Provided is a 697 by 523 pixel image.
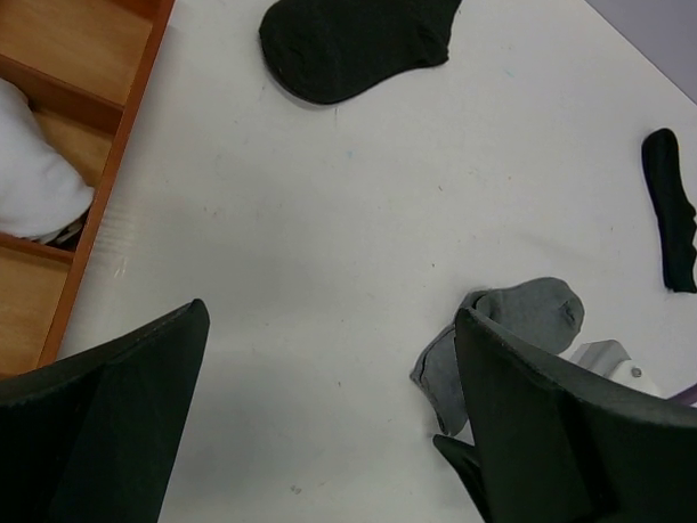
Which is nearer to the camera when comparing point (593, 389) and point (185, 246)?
point (593, 389)

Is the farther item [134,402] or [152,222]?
[152,222]

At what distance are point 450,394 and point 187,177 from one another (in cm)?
29.2

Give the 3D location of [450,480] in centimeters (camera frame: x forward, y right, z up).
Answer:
(41.6, 9.5, -20.6)

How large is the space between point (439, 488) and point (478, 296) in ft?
0.603

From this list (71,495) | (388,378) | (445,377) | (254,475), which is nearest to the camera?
(71,495)

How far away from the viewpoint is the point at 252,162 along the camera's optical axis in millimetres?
327

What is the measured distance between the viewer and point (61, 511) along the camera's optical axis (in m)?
0.075

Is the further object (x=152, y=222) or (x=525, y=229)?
(x=525, y=229)

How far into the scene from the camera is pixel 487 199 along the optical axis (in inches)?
18.31

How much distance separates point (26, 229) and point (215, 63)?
0.173 m

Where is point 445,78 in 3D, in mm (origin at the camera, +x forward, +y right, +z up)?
(441, 96, 182)

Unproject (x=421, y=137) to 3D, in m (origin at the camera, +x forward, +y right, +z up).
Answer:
(0.419, 0.069, 0.117)

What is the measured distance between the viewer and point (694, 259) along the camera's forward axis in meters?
0.707

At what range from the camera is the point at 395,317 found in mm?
391

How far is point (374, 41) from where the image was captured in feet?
1.262

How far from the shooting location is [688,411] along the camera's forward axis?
7.1 cm

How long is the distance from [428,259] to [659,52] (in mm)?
573

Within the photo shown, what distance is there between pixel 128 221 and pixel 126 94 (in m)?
0.082

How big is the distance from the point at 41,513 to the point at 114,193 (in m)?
0.241

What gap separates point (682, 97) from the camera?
0.747 m

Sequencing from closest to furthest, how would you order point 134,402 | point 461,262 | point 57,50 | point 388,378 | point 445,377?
point 134,402
point 57,50
point 388,378
point 445,377
point 461,262

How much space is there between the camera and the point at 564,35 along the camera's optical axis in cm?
56.1
